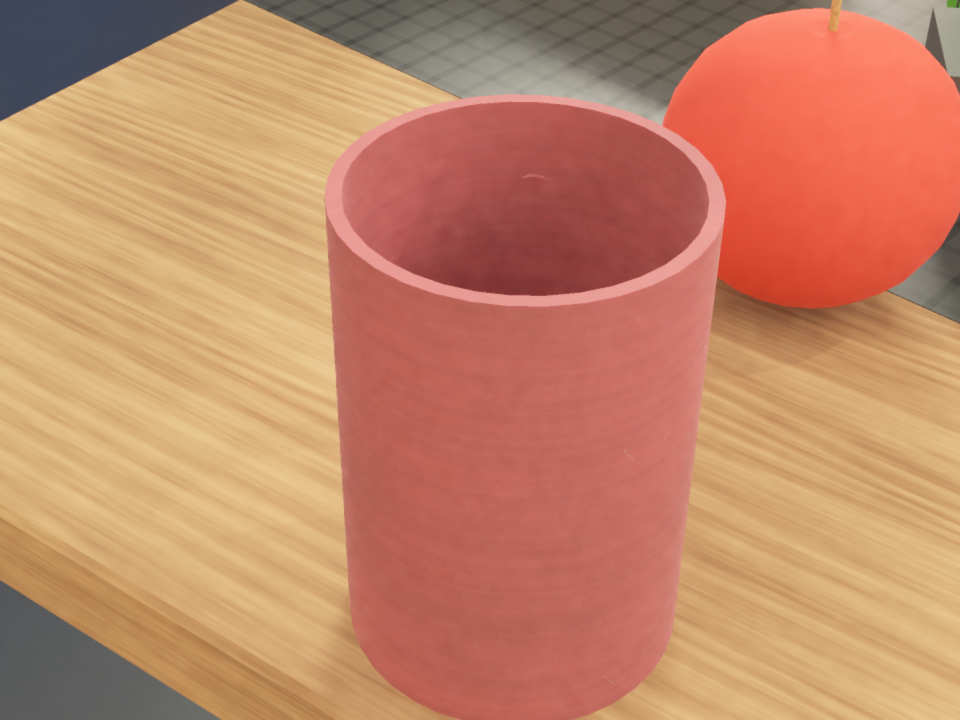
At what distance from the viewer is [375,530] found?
30.3 cm

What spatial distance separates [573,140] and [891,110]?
11.4 centimetres

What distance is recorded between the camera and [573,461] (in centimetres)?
27.6

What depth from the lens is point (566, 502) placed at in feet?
0.924

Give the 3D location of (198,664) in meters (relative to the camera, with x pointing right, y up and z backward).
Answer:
(-0.063, -0.069, -0.348)

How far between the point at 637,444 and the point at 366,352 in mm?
52

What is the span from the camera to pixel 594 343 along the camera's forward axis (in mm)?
261

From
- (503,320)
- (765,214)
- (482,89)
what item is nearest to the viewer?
(503,320)

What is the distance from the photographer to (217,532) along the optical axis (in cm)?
36.4

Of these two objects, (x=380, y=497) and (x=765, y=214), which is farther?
(x=765, y=214)

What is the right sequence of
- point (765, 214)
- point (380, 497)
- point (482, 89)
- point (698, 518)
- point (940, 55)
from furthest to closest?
point (482, 89)
point (940, 55)
point (765, 214)
point (698, 518)
point (380, 497)

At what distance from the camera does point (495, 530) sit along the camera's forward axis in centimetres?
28.5

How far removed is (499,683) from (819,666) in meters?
0.073

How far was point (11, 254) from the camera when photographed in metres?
0.456

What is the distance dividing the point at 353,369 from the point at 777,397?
158 mm

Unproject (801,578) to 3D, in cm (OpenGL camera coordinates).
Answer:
(7.4, -5.0, -35.4)

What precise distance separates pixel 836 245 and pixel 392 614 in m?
0.157

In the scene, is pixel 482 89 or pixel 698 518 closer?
pixel 698 518

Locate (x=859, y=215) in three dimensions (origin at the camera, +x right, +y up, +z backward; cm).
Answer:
(9.6, 3.6, -38.9)

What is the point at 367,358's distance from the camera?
0.910 feet

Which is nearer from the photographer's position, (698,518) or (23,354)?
(698,518)

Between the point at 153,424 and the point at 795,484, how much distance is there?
0.162 meters

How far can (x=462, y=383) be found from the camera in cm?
26.6
